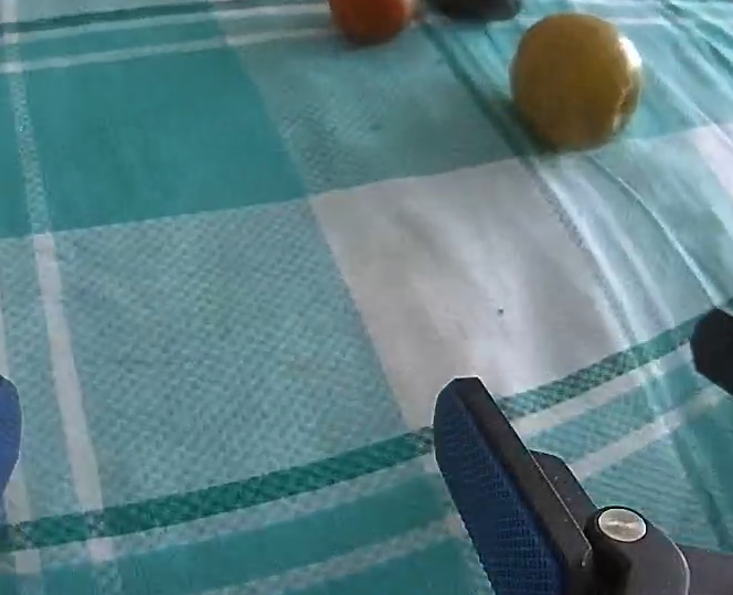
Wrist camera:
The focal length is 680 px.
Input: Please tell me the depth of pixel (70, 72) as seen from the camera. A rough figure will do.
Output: 201 mm.
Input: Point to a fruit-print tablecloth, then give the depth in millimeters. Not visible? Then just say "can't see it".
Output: can't see it
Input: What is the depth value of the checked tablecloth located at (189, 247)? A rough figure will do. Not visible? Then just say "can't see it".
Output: 178 mm.
